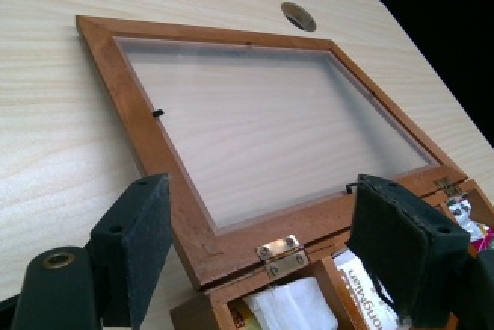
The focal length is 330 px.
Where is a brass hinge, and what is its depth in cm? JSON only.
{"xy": [283, 255], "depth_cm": 15.1}
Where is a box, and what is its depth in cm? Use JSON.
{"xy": [256, 115], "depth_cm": 26.6}
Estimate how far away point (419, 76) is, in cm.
46.1
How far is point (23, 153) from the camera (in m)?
0.170
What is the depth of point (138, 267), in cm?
7.4
